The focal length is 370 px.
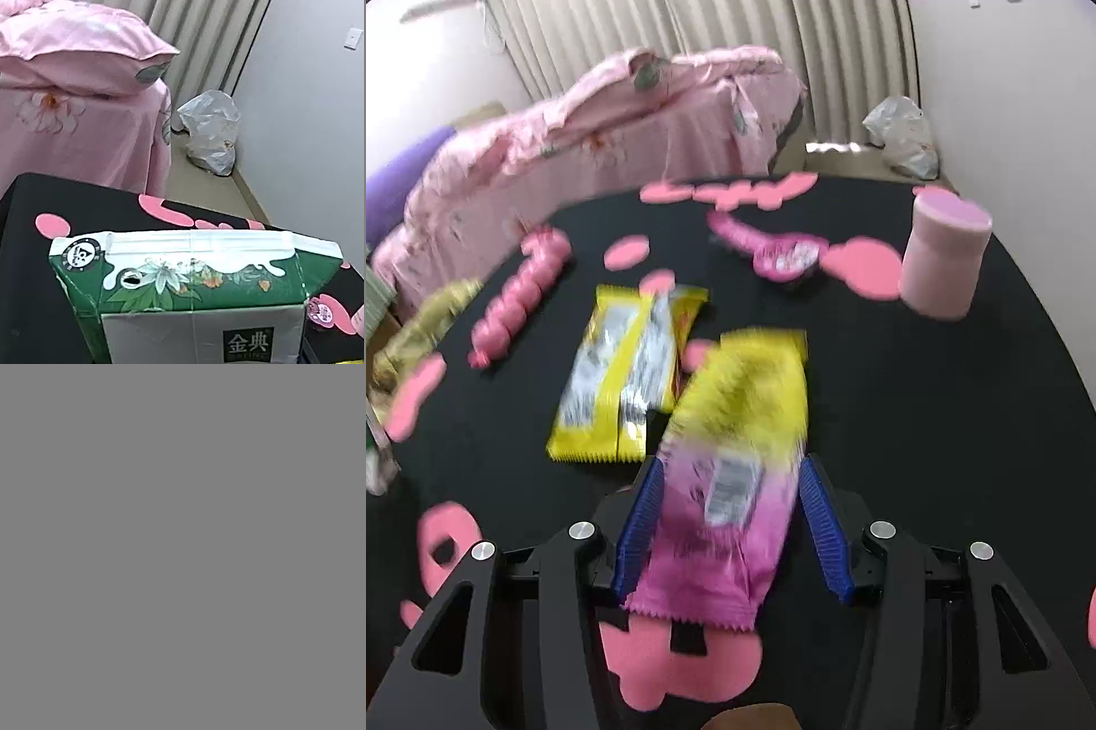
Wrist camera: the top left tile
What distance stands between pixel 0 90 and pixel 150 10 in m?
1.859

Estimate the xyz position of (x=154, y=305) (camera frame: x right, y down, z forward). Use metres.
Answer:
(-0.007, 0.030, 0.088)

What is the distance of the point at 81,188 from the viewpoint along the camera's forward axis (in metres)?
0.461

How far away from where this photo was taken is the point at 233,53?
7.691 ft

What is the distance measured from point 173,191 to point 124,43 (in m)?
1.214

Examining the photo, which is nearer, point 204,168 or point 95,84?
point 95,84

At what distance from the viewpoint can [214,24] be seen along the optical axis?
7.336 feet

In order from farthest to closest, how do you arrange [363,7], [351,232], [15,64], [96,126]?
[363,7]
[351,232]
[96,126]
[15,64]

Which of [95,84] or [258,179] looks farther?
[258,179]

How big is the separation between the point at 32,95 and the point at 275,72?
161.6cm

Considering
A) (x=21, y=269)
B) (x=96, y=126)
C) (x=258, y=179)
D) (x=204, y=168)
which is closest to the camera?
(x=21, y=269)

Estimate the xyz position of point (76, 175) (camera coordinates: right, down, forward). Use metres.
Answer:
(-0.178, -0.015, 0.616)

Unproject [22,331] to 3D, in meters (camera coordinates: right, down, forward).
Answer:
(-0.118, 0.103, 0.237)

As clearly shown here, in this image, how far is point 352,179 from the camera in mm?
1178

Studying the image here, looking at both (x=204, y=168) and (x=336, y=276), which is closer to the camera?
(x=336, y=276)

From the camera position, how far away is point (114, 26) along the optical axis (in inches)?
21.47

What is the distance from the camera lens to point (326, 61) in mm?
1466

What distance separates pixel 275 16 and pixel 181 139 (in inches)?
38.90

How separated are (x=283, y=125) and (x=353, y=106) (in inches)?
19.41

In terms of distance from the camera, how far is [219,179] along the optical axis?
6.626 ft

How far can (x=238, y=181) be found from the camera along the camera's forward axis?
2.025 meters

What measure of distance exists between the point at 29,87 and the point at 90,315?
0.536 metres

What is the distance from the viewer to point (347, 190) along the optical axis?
1187 millimetres
